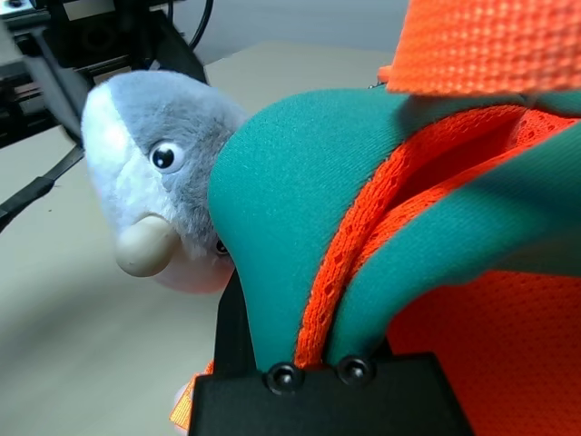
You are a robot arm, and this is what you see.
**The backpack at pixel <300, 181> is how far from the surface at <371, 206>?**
1.5 centimeters.

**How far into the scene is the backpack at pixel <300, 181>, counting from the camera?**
7.2 centimeters.

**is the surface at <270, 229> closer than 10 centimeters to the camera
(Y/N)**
Y.

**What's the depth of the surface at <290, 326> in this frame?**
7.0 centimeters.

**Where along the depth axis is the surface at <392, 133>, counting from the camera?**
6.9 centimeters.

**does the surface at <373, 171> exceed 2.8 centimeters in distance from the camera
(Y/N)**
Y.

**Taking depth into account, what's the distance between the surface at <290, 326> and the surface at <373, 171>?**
3.4 centimeters.

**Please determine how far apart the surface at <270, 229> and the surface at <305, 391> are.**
3.1 centimeters.

